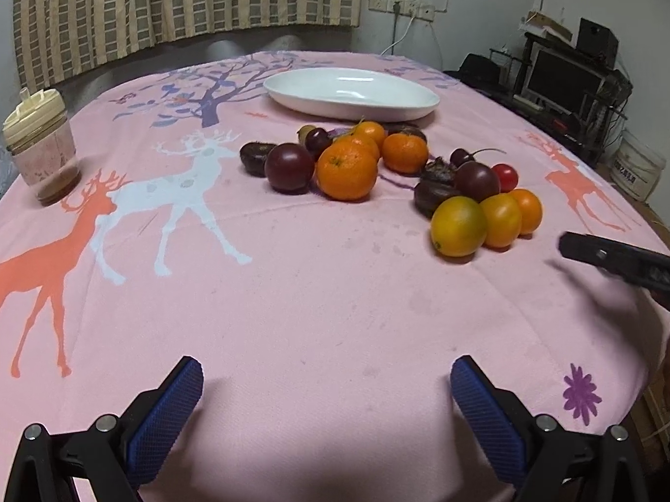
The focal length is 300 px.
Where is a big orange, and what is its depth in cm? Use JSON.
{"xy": [345, 172], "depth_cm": 20.3}
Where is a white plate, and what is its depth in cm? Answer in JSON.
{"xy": [331, 92], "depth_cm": 42.6}
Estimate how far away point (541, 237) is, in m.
0.21
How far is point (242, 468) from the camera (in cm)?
9.9
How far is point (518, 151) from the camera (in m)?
0.34
